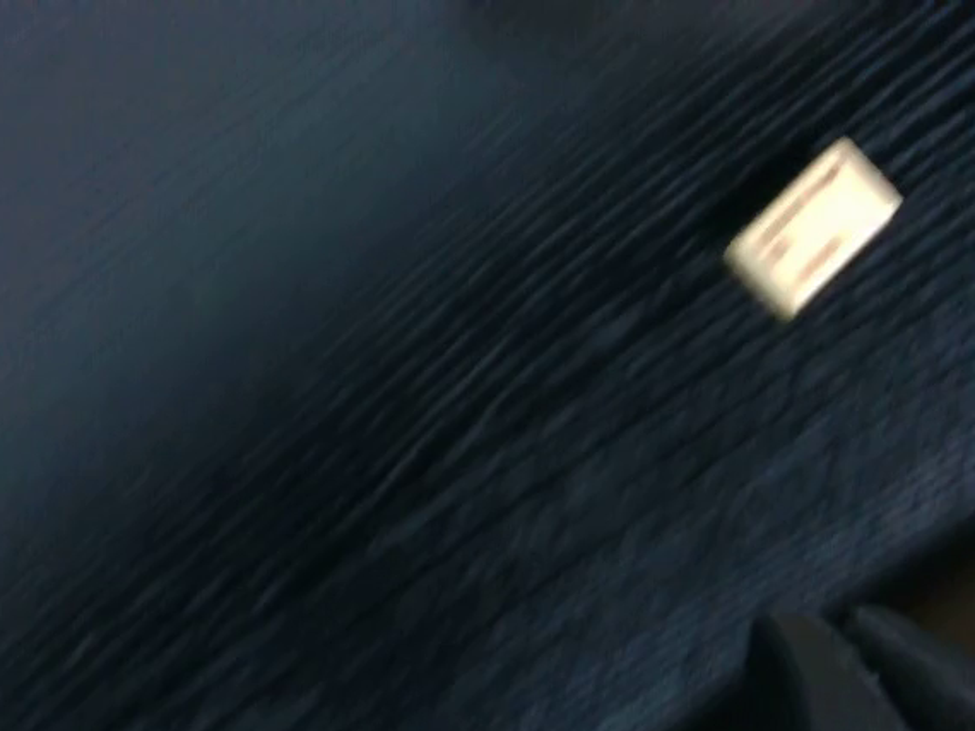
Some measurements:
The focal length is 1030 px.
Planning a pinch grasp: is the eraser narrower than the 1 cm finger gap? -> No
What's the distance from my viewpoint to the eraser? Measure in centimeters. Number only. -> 23.6
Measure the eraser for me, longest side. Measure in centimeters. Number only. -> 3.9
